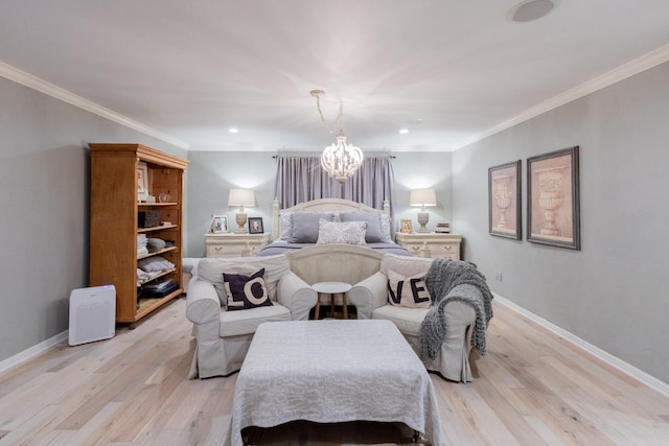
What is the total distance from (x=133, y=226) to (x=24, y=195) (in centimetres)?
87

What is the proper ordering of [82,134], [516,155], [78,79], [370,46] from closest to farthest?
[370,46] < [78,79] < [82,134] < [516,155]

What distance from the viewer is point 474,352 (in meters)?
3.00

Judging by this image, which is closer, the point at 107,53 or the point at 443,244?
the point at 107,53

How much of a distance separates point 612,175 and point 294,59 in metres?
2.65

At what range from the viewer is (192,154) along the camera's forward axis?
6.02m

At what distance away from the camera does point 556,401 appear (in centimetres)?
229

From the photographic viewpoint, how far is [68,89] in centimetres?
317

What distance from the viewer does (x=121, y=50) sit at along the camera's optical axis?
95.0 inches

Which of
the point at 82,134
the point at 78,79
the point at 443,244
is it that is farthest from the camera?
the point at 443,244

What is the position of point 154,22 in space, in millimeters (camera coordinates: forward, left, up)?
(2053, 1036, 1153)

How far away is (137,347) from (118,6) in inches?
105

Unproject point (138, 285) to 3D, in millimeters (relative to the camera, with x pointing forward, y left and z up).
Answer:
(3895, 2136, -684)

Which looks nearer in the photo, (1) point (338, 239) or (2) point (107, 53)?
(2) point (107, 53)

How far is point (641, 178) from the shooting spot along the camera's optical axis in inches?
103

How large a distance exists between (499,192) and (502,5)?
304 cm

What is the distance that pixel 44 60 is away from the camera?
2.56 m

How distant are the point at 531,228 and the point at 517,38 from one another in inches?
90.6

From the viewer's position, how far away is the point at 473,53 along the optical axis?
245cm

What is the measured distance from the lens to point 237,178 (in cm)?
605

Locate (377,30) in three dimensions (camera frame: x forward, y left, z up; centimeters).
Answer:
(214, -26, 115)

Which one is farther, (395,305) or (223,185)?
(223,185)

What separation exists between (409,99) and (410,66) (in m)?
0.80
